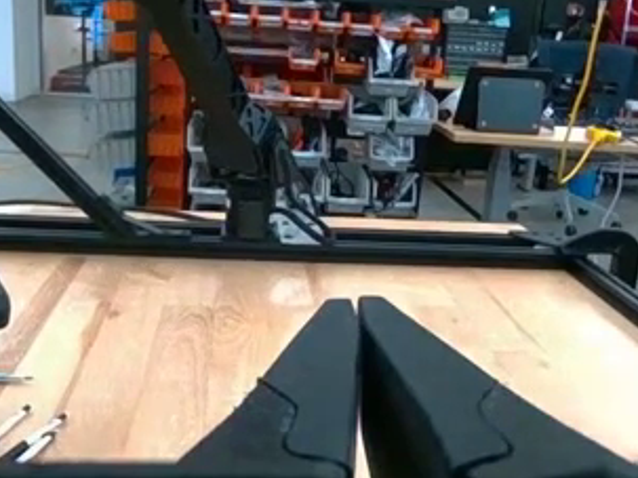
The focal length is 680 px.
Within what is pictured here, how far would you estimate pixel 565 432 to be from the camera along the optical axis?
6.6 cm

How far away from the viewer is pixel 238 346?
556 mm

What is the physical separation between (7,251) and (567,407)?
560 millimetres

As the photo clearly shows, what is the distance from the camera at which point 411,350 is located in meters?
0.085

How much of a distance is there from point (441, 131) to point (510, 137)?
0.230 m

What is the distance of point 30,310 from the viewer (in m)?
0.580

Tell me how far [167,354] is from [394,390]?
0.473 m

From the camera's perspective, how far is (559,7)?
4.575 m

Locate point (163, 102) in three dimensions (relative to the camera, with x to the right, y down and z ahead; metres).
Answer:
(-0.591, -0.516, 2.527)

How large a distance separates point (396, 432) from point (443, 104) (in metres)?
2.446

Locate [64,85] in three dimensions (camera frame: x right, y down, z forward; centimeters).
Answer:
(-183.2, -110.2, 475.4)

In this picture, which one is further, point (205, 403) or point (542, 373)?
point (542, 373)

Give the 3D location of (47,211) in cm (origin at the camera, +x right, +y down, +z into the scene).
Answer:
(-32.4, -3.3, 79.4)

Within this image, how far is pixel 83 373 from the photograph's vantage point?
49.1 centimetres

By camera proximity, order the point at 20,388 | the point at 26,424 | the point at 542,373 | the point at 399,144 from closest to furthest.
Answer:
the point at 26,424 → the point at 20,388 → the point at 542,373 → the point at 399,144

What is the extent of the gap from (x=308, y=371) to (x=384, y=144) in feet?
7.275

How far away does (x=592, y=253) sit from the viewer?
79.5 centimetres

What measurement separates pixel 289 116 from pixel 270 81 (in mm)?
133

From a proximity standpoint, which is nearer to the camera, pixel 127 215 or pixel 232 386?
pixel 232 386

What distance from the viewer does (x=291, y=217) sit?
0.778 metres

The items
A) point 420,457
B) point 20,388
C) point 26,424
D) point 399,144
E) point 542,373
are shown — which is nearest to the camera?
point 420,457

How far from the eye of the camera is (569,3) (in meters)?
4.574

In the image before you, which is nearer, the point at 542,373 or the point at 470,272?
the point at 542,373
